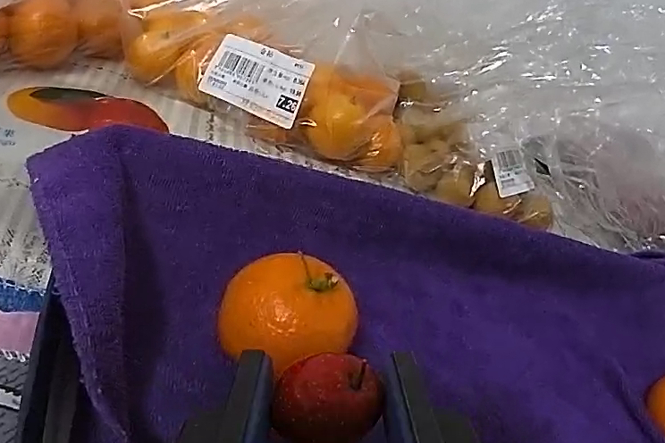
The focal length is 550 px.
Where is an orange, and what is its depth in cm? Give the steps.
Pixel: (288, 306)
Edge pixels: (218, 336), (349, 287)
Span in the image = sqrt((349 - 218)^2 + (336 - 287)^2) = 140 px
True span: about 4.2 cm
Depth = focal length * true span / span in the image = 550 * 4.2 / 140 = 16.5 cm
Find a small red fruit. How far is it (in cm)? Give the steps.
Pixel: (327, 403)
Edge pixels: (289, 441), (364, 361)
Span in the image = sqrt((364 - 289)^2 + (441 - 361)^2) = 110 px
True span: about 2.3 cm
Depth = focal length * true span / span in the image = 550 * 2.3 / 110 = 11.5 cm
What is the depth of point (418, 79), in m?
0.322
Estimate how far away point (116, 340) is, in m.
0.133
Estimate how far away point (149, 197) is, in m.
0.183
